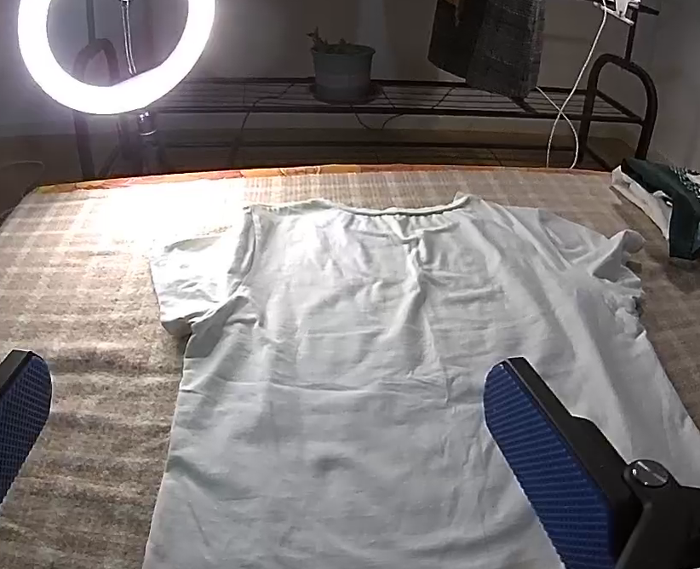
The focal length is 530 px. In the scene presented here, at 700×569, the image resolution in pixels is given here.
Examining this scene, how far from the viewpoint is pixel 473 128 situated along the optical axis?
1.53m

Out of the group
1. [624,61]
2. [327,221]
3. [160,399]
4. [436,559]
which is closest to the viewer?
[436,559]

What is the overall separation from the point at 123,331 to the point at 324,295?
0.587 ft

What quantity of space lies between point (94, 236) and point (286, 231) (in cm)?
21.4

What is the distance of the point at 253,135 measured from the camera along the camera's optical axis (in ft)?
4.73

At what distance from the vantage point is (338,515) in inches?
11.94

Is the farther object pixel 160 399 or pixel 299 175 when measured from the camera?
pixel 299 175

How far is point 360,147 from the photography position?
59.97 inches

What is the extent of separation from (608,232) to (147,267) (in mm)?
531

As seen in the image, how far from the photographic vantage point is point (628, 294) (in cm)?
47.8

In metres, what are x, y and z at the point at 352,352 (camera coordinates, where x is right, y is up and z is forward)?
(0.003, -0.053, 0.416)

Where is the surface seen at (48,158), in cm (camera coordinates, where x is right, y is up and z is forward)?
(-85.6, 34.7, 130.6)

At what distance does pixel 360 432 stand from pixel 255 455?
72 millimetres

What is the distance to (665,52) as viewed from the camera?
4.723 ft

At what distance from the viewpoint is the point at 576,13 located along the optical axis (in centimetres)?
146.5

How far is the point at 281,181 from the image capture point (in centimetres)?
64.2

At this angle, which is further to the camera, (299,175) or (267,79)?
(267,79)

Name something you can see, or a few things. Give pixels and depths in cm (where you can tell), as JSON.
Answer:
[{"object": "checked bed cover", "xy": [72, 318], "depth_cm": 42.5}, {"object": "ring light", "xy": [114, 11]}, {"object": "white T-shirt", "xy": [395, 396], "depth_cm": 38.0}]
